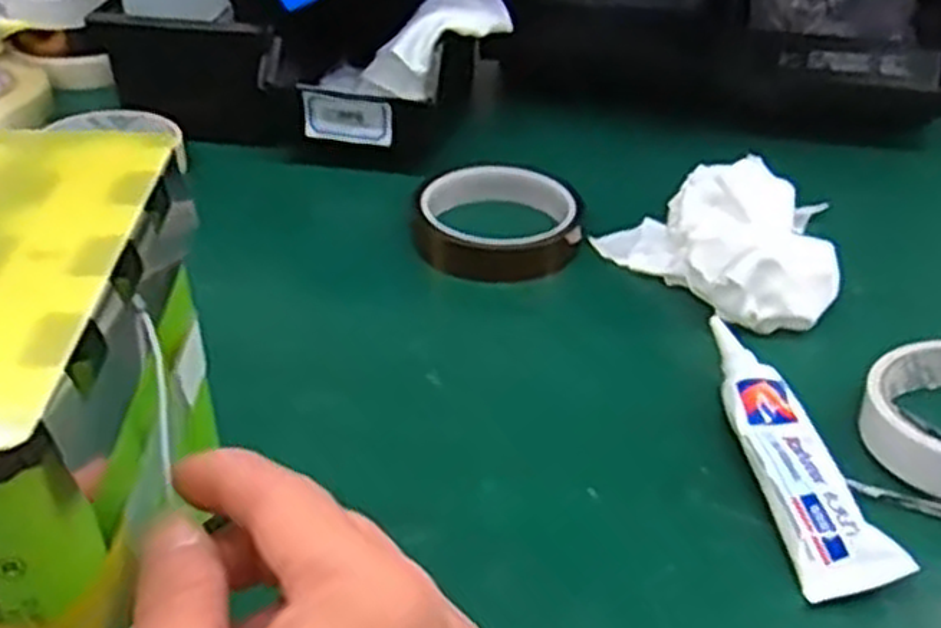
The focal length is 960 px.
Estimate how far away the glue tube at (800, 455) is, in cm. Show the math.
Edge pixels: (710, 317), (898, 580)
True size ≈ 12.9 cm
Size in pixels = √((898 - 710)² + (580 - 317)²) = 323 px
Distance = focal length × true size / size in pixels = 960 × 12.9 / 323 = 38.3 cm
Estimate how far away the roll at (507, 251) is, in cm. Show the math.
Edge pixels: (411, 225), (581, 225)
True size ≈ 9.3 cm
Size in pixels = 581 - 411 = 170 px
Distance = focal length × true size / size in pixels = 960 × 9.3 / 170 = 52.5 cm
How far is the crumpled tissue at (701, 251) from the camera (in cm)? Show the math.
Edge pixels: (615, 232), (808, 330)
True size ≈ 11.0 cm
Size in pixels = √((808 - 615)² + (330 - 232)²) = 216 px
Distance = focal length × true size / size in pixels = 960 × 11.0 / 216 = 48.9 cm
